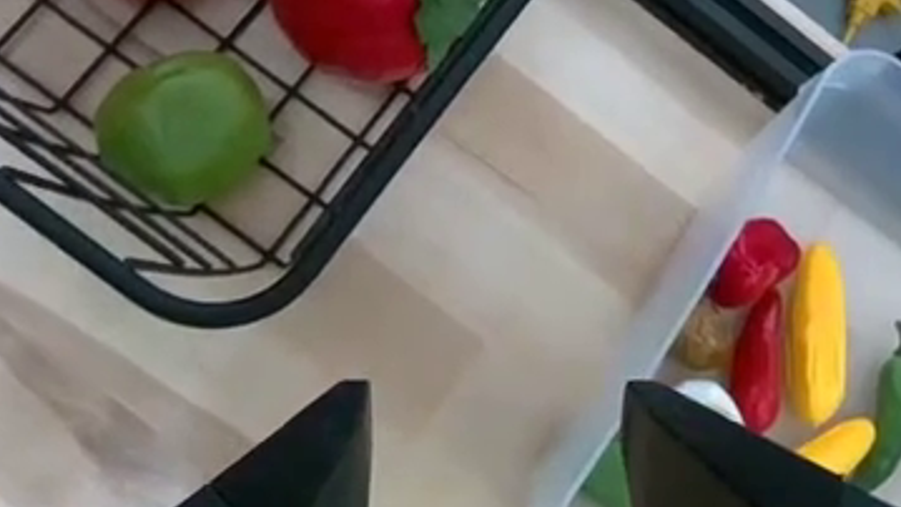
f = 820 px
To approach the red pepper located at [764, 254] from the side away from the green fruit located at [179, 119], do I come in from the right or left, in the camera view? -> right
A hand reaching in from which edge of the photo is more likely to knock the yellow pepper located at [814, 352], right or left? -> right
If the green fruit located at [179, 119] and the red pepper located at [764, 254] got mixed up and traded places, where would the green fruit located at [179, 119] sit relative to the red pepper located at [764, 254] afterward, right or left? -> right
